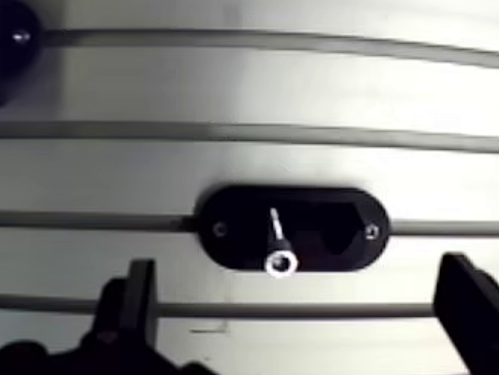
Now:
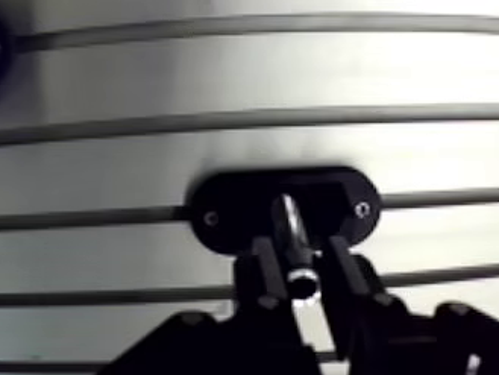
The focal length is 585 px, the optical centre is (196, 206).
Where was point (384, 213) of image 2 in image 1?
[392, 239]
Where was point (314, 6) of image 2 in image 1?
[337, 28]
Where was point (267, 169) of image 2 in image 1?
[279, 185]
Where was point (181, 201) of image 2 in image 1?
[190, 211]
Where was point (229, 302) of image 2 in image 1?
[230, 321]
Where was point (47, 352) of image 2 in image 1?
hidden
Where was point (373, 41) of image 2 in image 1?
[391, 67]
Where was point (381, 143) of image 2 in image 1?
[393, 168]
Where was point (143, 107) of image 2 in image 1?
[162, 111]
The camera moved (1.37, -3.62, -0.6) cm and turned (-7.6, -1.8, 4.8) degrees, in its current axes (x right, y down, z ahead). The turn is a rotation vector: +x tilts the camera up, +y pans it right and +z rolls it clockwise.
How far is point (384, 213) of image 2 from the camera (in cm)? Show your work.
Match in image 1: (392, 239)
Lens distortion: too large to triangulate
Depth by eye ≈ 31.9 cm
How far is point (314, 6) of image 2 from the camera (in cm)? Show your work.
Match in image 1: (337, 28)
Lens distortion: too large to triangulate
Depth by eye ≈ 28.2 cm
